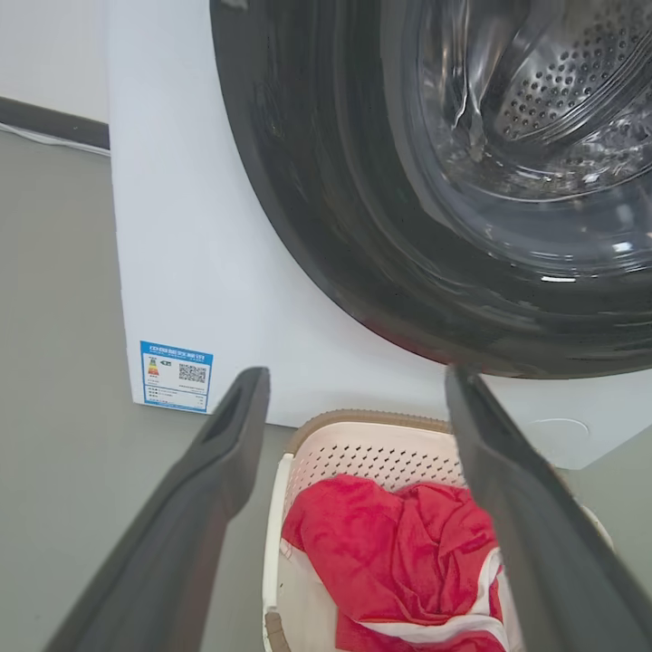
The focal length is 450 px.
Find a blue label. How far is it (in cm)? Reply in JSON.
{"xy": [174, 368], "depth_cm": 46.6}
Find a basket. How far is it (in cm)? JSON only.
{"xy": [384, 446], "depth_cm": 48.3}
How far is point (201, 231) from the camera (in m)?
0.344
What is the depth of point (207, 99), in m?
0.271
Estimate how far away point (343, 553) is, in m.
0.455
